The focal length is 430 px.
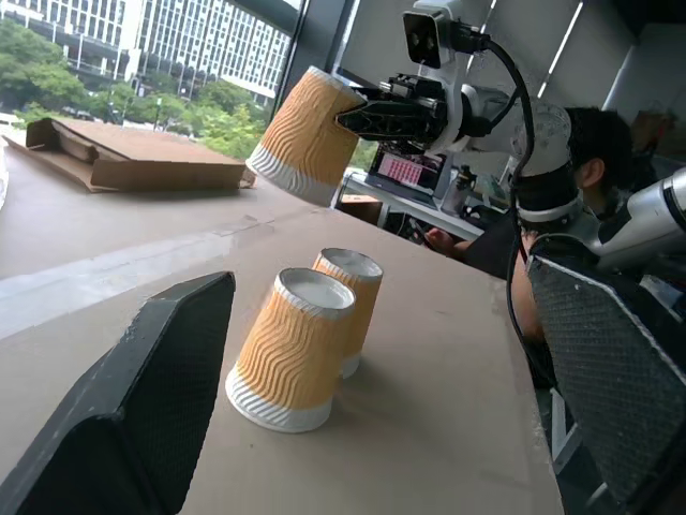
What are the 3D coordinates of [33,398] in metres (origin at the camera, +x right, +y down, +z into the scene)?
(-0.157, 0.071, 0.211)

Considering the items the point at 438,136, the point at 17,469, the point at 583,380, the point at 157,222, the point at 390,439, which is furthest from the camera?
the point at 157,222

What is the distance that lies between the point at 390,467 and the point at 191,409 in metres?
0.21

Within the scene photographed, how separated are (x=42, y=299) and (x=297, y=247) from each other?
33.1 centimetres

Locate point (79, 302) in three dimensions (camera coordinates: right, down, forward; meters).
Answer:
(-0.191, 0.031, 0.303)

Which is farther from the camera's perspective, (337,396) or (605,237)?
(605,237)

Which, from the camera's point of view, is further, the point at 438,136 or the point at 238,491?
the point at 438,136

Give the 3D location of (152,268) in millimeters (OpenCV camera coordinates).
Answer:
(-175, 9, 386)

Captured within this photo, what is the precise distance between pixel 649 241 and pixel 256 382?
379 mm

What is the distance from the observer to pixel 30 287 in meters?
0.30

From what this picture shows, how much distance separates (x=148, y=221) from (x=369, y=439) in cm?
35.9

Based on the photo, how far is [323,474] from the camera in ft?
0.76

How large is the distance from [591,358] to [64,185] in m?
0.57

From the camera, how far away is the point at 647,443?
6.2 cm

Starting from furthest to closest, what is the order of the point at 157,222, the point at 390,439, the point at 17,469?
1. the point at 157,222
2. the point at 390,439
3. the point at 17,469

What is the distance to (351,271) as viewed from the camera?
1.049ft

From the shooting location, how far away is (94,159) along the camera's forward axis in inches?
21.33

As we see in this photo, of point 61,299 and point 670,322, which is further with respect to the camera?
point 61,299

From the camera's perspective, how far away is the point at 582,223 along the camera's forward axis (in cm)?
43.3

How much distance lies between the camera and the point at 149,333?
0.07 metres

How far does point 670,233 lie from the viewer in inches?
15.00

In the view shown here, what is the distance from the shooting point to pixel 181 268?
404 millimetres

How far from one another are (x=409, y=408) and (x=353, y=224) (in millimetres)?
523
